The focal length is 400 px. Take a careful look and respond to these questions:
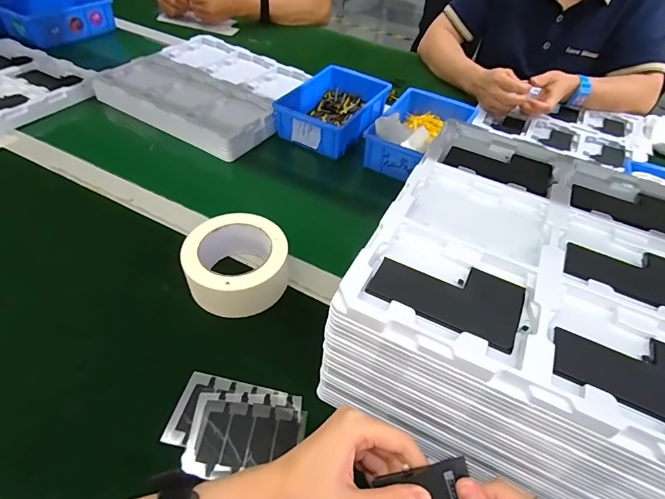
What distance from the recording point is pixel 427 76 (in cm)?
91.9

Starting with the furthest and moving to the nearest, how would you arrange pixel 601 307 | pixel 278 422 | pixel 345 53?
pixel 345 53
pixel 278 422
pixel 601 307

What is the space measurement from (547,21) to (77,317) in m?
1.019

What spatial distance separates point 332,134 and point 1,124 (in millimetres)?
509

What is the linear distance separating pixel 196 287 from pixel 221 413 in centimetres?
14.2

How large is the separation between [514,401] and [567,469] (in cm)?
7.6

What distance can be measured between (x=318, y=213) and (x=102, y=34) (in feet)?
2.243

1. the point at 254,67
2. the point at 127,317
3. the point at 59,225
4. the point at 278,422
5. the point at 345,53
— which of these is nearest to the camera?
the point at 278,422

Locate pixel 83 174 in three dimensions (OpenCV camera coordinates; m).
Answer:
(-0.353, -0.106, 0.574)

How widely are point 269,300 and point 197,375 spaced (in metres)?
0.109

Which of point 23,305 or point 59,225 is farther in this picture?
point 59,225

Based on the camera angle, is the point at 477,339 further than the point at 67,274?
No

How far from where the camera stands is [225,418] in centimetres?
35.1

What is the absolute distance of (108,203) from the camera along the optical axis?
1.743 ft

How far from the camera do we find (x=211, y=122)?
638mm

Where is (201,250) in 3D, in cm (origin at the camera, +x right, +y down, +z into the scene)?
(-14.4, 0.1, 43.9)

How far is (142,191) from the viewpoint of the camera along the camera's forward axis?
1.802 ft

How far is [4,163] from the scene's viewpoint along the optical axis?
0.583m

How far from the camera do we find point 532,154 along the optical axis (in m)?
0.442

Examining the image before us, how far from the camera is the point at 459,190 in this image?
384mm

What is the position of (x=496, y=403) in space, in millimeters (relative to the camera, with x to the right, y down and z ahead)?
(108, 102, 258)

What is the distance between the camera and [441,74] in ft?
2.855

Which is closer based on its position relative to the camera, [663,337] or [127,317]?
[663,337]
